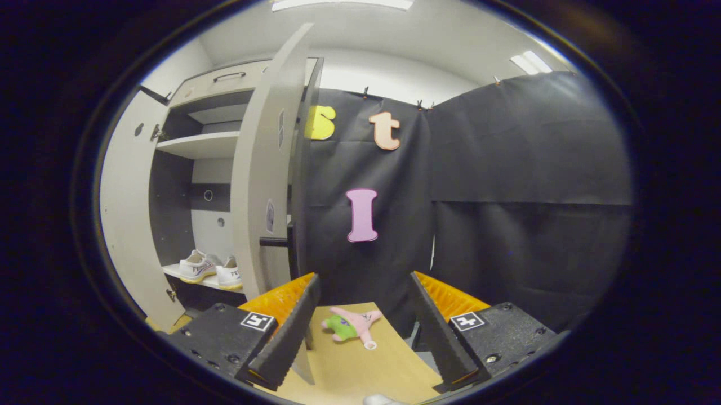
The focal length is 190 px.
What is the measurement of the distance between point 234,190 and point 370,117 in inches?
41.57

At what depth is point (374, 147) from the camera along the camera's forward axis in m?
0.990

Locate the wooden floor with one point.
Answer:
(349, 365)

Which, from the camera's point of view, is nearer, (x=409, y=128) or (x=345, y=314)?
(x=345, y=314)

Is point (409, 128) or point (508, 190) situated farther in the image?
point (409, 128)

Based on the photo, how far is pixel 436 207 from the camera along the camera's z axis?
1052mm

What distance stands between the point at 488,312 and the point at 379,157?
1.019 m

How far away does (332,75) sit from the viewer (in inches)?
35.46

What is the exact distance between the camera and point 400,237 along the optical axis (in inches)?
41.22

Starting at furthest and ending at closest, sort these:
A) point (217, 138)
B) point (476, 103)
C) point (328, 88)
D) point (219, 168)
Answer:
point (328, 88) > point (476, 103) > point (219, 168) > point (217, 138)

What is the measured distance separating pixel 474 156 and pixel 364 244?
819mm

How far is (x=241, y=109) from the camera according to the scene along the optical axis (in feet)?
1.402

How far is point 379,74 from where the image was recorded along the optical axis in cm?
98.1

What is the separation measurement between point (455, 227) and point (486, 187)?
31.9cm

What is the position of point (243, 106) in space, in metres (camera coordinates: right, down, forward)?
(-0.393, -0.377, 0.407)

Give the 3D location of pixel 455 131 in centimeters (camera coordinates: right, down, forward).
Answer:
(54.8, -49.4, 86.0)

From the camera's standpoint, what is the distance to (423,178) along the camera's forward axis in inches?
41.30

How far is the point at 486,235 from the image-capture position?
0.724m
